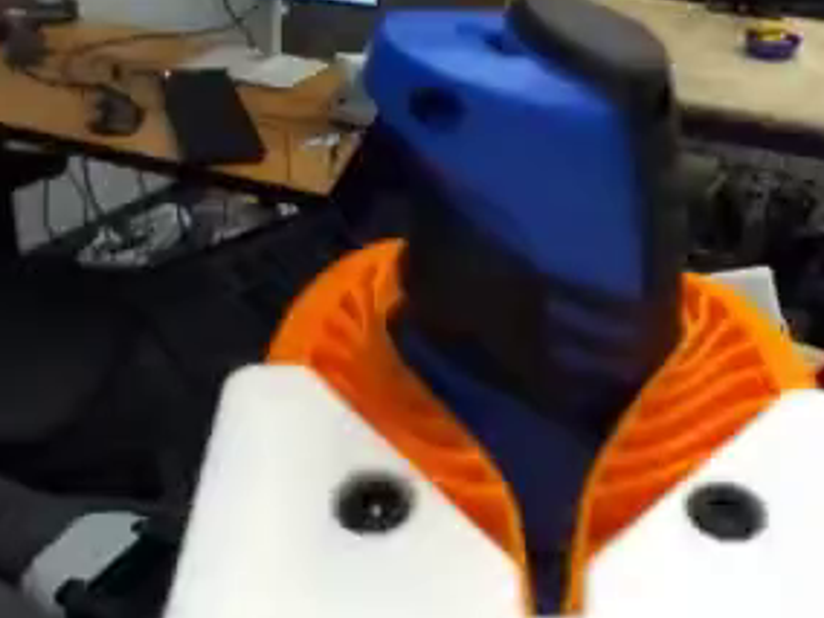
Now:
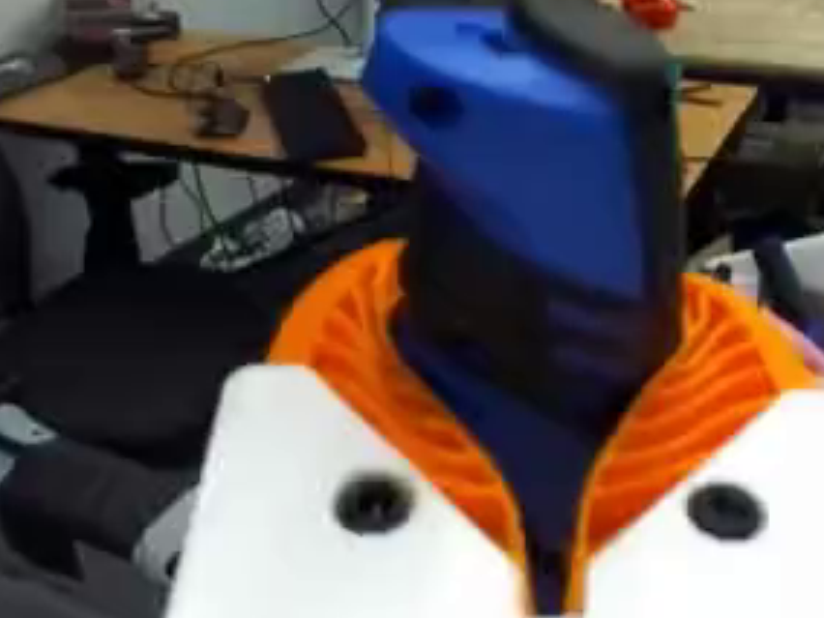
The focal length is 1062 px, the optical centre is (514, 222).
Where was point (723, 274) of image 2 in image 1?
hidden
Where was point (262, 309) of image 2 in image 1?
[147, 309]
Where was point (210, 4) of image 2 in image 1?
out of view
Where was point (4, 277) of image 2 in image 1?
out of view
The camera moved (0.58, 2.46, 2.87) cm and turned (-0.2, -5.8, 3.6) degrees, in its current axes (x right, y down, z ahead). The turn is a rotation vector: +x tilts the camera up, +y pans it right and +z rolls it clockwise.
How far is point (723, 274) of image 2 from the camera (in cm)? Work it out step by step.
In image 1: hidden, so can't triangulate
Depth ~ 116.2 cm
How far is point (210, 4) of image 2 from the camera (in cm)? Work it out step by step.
In image 1: out of view, so can't triangulate
Depth ~ 304.0 cm
